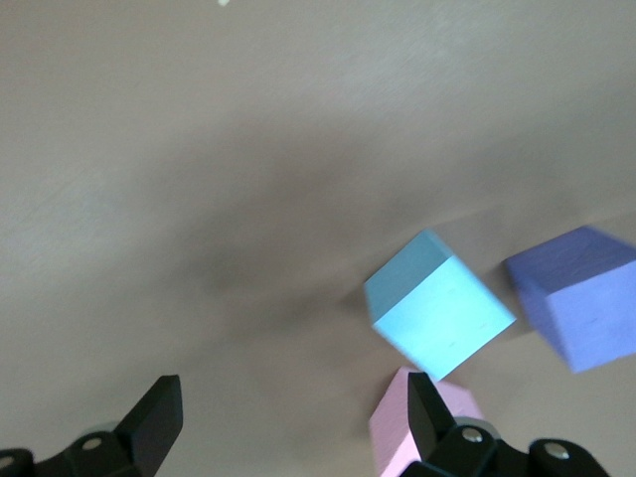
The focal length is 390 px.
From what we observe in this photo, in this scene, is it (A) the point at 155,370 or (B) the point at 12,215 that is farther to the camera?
(A) the point at 155,370

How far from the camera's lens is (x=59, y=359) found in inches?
12.18

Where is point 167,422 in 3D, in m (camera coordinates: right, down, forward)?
(-0.054, 0.064, 0.135)

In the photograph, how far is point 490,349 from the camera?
0.298 metres

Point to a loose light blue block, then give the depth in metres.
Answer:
(437, 305), 0.225 metres

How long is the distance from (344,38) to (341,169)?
80mm

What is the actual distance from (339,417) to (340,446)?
31mm

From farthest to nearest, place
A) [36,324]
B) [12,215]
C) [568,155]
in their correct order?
[36,324]
[12,215]
[568,155]

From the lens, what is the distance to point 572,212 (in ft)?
0.863

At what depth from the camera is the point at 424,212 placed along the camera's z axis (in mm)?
266

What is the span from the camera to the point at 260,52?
0.236 metres

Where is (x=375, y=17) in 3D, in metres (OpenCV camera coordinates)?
(0.033, -0.134, 0.229)

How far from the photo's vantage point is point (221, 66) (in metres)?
0.239

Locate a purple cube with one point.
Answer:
(582, 297)

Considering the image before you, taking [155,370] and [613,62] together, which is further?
[155,370]

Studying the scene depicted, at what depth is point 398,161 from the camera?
25.5cm

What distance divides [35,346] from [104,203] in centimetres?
14.1

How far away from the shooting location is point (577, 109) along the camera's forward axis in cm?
24.2

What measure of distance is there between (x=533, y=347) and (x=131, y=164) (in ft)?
1.067

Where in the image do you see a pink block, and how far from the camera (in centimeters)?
(394, 431), 27.1 centimeters
